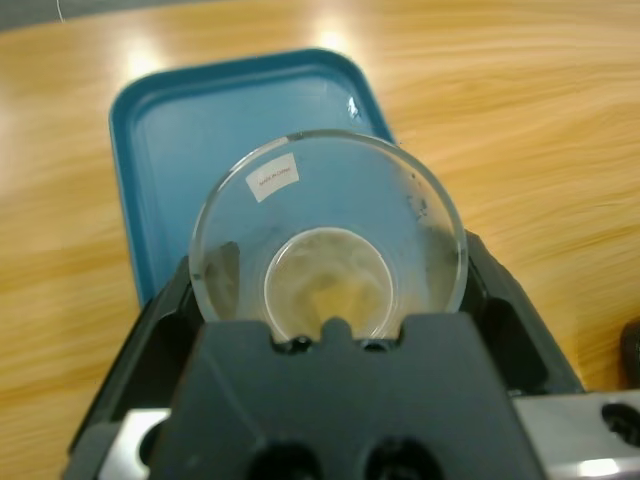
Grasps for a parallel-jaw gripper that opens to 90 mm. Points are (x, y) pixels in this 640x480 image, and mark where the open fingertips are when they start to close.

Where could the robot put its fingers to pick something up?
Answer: [[232, 50], [240, 103]]

